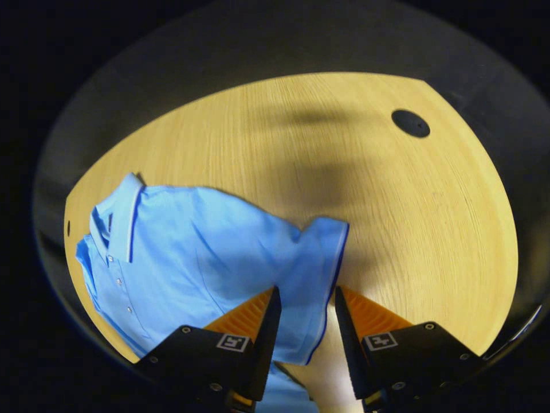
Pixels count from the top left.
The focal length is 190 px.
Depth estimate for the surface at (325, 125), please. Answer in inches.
6.6 inches
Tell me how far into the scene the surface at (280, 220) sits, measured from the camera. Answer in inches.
5.9 inches
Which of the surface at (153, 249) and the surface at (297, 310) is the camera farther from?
the surface at (153, 249)
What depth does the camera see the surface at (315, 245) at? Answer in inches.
5.4 inches
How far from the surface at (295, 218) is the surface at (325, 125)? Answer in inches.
4.5 inches
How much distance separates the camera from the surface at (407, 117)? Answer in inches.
6.0 inches
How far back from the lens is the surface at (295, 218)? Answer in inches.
5.8 inches
